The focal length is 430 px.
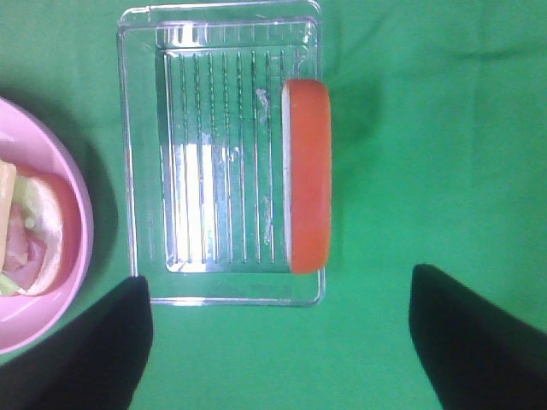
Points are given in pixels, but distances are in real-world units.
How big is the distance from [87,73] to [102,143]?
0.06m

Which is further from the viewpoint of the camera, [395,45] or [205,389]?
[205,389]

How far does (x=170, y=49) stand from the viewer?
336 mm

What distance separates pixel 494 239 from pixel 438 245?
1.62 inches

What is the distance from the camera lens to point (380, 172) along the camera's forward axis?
333mm

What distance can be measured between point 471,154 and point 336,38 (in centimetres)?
13.5

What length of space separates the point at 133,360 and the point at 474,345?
0.08 meters

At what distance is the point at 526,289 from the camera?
33.2cm

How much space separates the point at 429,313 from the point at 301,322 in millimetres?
253

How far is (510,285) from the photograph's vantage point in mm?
332

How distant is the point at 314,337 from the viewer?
0.35m

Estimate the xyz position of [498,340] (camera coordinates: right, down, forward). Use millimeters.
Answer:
(42, 28, 80)

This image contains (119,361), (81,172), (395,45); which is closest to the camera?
(119,361)

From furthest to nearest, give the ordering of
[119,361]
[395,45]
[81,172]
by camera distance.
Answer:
[81,172]
[395,45]
[119,361]

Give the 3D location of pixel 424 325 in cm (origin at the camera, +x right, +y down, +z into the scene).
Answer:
(3.9, 3.5, 11.1)

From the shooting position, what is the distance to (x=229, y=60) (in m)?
0.34

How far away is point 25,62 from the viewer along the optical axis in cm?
34.7

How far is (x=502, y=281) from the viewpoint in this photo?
333 mm

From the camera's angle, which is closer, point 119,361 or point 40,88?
point 119,361

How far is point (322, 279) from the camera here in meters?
0.34

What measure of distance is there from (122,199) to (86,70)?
107 millimetres

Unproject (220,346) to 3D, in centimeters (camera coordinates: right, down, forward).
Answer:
(-4.4, 13.0, 35.6)
